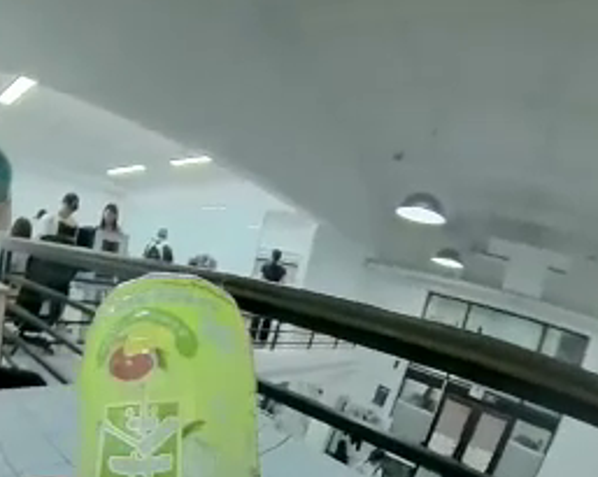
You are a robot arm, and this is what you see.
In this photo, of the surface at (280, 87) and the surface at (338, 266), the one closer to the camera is the surface at (280, 87).
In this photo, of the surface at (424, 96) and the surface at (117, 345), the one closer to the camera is the surface at (117, 345).
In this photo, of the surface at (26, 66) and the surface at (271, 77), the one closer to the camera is the surface at (26, 66).
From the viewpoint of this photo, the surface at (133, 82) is 263 cm away.
